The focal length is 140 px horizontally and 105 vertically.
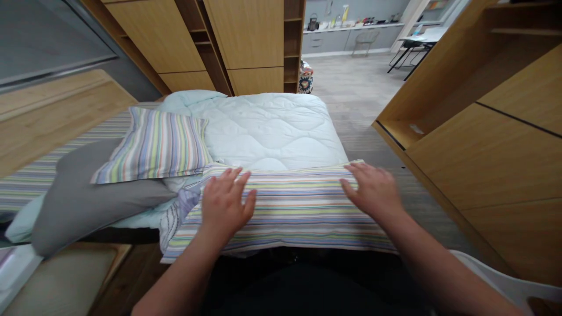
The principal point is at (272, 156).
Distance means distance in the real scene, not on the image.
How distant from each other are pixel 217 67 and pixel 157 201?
1887mm

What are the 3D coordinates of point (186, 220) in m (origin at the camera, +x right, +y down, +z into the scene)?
(-0.282, 0.280, 0.447)

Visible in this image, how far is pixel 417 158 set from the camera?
109.7 cm

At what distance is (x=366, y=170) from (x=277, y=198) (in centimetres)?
26.1

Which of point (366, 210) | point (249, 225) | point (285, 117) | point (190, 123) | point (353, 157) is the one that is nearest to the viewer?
point (366, 210)

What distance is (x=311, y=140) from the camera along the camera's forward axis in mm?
851

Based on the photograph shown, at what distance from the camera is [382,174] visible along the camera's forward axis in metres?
0.328

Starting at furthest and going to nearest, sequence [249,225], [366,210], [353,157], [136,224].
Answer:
[353,157] → [136,224] → [249,225] → [366,210]

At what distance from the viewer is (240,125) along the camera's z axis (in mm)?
994

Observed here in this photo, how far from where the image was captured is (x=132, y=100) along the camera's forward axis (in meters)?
1.354

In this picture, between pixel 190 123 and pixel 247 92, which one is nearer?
pixel 190 123

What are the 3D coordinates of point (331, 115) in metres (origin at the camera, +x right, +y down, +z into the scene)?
(0.816, -0.738, 1.848)

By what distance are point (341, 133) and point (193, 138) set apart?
146.9cm

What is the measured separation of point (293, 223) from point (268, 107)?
112.1cm

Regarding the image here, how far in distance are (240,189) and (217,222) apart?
85mm

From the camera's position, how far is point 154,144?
1.950ft

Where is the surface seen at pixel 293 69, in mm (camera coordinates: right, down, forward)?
(263, -1426, 1684)

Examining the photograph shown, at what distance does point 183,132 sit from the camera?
0.721 metres

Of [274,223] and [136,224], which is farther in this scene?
[136,224]

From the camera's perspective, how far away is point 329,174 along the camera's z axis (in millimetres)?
489

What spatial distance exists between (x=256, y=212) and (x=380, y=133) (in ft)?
5.549

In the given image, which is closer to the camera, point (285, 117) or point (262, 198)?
point (262, 198)

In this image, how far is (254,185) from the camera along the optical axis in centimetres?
44.5
